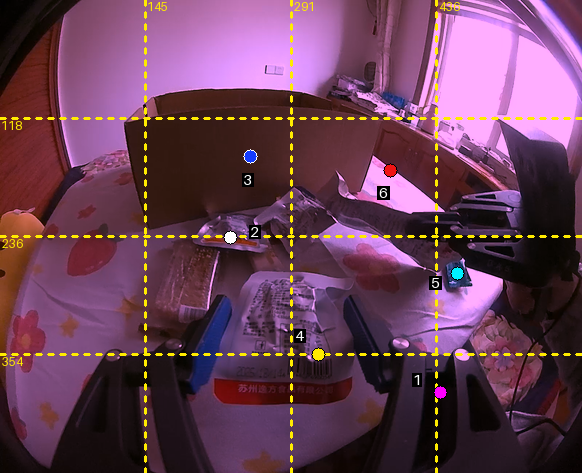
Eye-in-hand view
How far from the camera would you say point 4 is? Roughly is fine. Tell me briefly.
About 92 mm.

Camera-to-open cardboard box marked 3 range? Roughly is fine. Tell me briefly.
Estimated at 220 mm.

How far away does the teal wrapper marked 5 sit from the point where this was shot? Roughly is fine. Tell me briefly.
Around 214 mm.

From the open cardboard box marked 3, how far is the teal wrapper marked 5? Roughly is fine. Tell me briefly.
Around 277 mm, point to point.

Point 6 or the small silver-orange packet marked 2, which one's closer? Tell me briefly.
The small silver-orange packet marked 2 is closest.

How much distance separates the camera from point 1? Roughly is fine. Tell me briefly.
About 55 mm from the camera.

